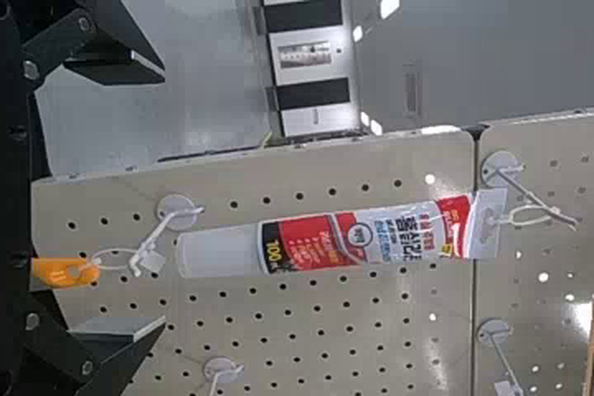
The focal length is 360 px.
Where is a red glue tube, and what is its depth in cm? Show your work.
Pixel: (433, 230)
Edges: (181, 267), (493, 223)
Size in the image = sqrt((493 - 181)^2 + (267 - 223)^2) = 315 px
Physical size: about 20.3 cm
Distance = focal length * physical size / size in the image = 360 * 20.3 / 315 = 23.2 cm
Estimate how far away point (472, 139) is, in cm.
30.7
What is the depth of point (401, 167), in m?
0.311
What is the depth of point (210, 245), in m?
0.223
